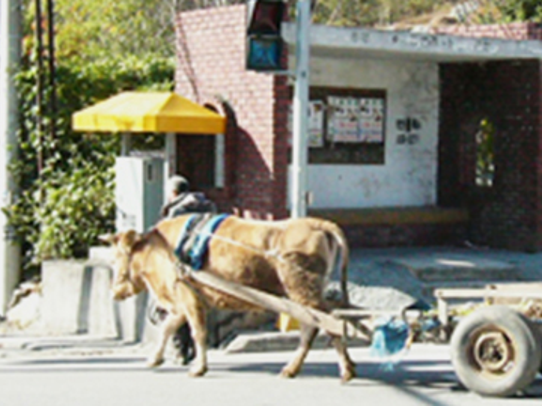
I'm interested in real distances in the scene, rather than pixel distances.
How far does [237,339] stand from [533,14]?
14280 mm

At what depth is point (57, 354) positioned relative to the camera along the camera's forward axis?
14.0 metres

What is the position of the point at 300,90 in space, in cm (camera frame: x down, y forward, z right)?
(-114, 1269, 30)

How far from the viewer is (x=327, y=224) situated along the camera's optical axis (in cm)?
1075

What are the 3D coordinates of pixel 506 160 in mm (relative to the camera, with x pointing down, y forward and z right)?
(-602, 17592, 3302)

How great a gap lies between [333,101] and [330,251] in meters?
6.66

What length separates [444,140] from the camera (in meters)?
18.1

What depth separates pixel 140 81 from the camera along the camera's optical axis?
18.9 metres

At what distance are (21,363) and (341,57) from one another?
21.2 feet

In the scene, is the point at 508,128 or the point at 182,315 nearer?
the point at 182,315

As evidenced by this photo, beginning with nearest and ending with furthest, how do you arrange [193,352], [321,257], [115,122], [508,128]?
[321,257] → [193,352] → [115,122] → [508,128]

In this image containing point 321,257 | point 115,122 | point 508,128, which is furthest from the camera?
point 508,128

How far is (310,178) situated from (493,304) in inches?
278

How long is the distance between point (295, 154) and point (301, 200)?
49 centimetres

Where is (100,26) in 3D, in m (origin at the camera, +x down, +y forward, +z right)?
(-4.39, 30.81, -4.24)

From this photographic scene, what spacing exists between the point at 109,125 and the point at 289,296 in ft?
16.7

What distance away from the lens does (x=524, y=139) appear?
680 inches

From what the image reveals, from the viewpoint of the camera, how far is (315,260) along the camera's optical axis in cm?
1059

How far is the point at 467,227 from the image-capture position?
59.5ft

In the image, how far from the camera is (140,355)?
1356cm

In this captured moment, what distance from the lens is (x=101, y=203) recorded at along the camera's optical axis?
16082mm

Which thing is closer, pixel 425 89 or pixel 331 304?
pixel 331 304

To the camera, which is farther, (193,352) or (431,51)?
(431,51)
